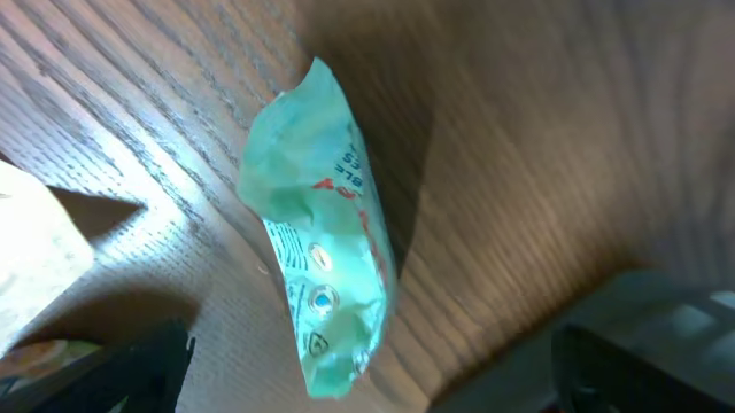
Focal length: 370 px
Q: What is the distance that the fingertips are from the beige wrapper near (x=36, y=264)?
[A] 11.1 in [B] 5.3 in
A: [B] 5.3 in
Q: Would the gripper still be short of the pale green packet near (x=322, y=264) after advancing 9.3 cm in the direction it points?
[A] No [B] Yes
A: [A] No
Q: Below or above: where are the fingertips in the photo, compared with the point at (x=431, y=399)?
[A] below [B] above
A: [B] above
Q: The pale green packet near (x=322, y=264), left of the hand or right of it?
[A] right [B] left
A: [B] left
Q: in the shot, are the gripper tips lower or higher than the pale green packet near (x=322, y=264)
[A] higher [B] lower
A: [B] lower
